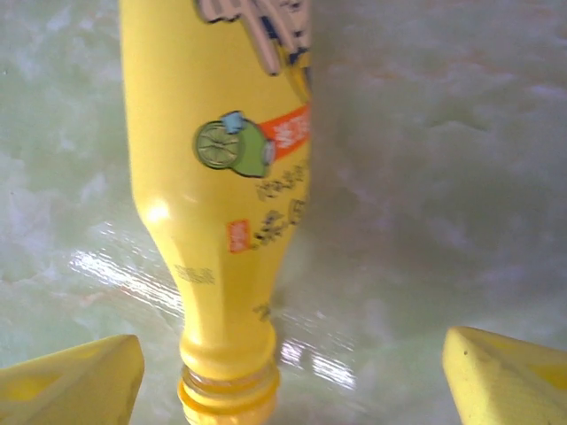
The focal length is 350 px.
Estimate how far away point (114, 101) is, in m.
0.17
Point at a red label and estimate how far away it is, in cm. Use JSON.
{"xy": [239, 229], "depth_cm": 11.2}
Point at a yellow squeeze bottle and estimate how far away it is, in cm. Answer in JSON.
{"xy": [217, 92], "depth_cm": 10.1}
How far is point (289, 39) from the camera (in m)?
0.11
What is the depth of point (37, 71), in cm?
17.4
